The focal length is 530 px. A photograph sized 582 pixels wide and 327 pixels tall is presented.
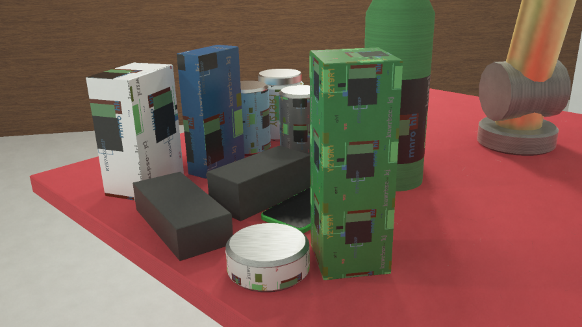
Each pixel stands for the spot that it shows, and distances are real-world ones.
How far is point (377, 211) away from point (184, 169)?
39.9cm

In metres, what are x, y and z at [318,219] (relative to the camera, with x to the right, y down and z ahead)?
(0.028, 0.057, 0.535)

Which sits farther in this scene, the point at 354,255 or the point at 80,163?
the point at 80,163

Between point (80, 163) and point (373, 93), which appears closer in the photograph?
point (373, 93)

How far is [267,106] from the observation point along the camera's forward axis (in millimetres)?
862

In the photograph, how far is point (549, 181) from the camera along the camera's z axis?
0.751m

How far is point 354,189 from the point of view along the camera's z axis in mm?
501

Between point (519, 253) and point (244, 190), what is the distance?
1.045 ft

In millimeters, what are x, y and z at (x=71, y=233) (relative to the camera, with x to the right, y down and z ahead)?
(-812, 258, 1965)

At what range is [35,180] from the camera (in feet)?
2.622

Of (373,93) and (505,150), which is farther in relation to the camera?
(505,150)

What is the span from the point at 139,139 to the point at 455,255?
411mm

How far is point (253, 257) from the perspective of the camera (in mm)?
510

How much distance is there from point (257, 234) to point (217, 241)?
6.2cm

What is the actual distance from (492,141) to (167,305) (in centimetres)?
106.4

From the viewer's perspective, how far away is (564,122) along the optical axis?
1003 millimetres

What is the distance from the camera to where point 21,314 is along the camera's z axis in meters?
1.516

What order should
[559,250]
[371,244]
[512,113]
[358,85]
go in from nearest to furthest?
[358,85] → [371,244] → [559,250] → [512,113]

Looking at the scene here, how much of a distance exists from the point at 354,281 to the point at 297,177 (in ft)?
0.712

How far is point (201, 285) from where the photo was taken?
1.735 ft

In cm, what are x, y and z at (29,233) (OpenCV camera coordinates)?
(-96.7, 26.1, 196.7)

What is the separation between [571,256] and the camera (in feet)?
1.854

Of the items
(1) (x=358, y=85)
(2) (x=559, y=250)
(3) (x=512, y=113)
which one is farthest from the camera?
(3) (x=512, y=113)
